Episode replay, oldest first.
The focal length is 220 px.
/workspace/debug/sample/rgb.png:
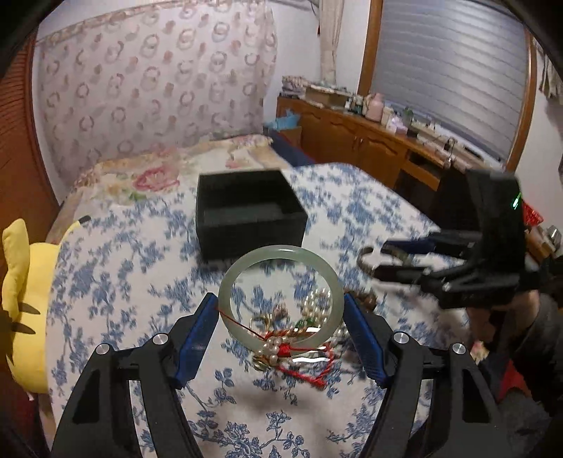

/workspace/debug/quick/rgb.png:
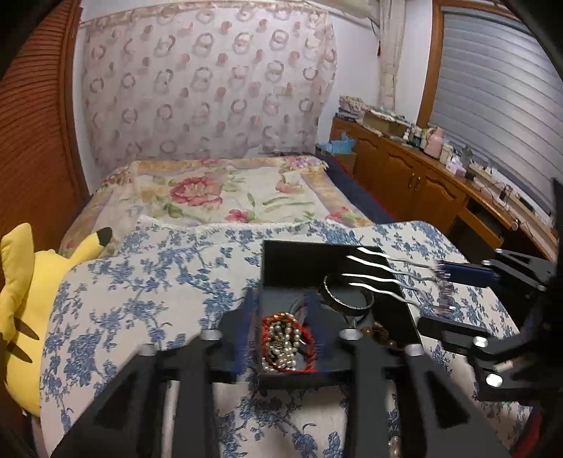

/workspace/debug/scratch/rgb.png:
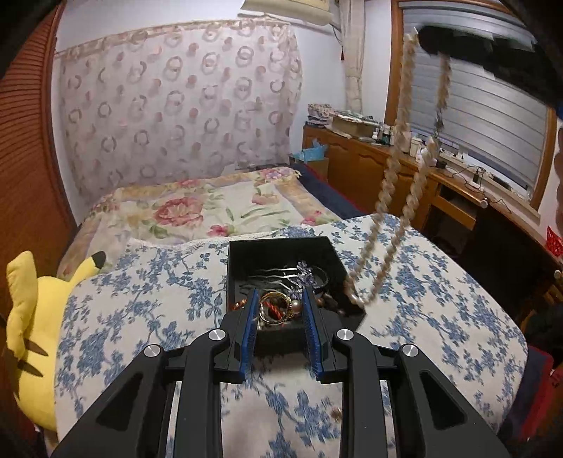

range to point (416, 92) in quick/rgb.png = 131.5 cm.
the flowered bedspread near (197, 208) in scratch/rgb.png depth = 100.0 cm.
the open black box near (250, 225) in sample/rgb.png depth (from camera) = 23.5 cm.
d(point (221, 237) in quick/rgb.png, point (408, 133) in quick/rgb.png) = 171.2 cm.
